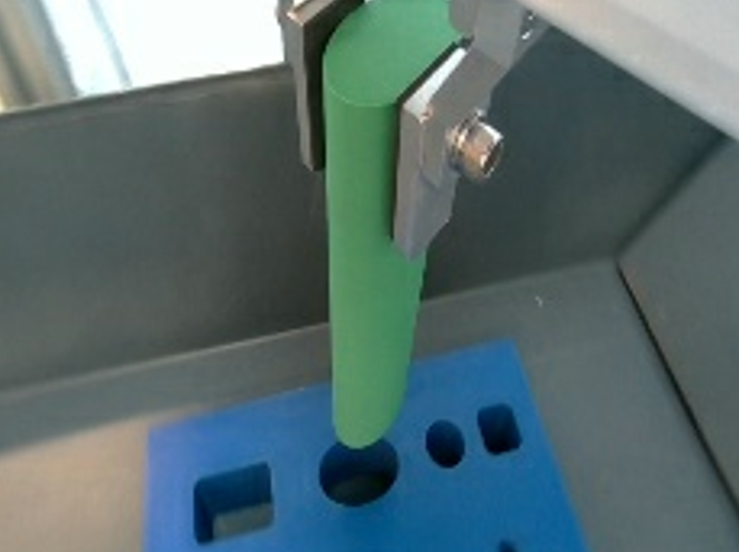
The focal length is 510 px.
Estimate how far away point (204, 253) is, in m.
0.342
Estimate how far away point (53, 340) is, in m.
0.350
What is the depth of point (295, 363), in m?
0.374
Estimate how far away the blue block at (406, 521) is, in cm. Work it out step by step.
Physical span ≈ 23.1 cm
Edge pixels: (146, 521), (572, 521)
Span in the image = 572 - 146 = 426 px
Distance = focal length * physical span / span in the image = 510 * 23.1 / 426 = 27.7 cm
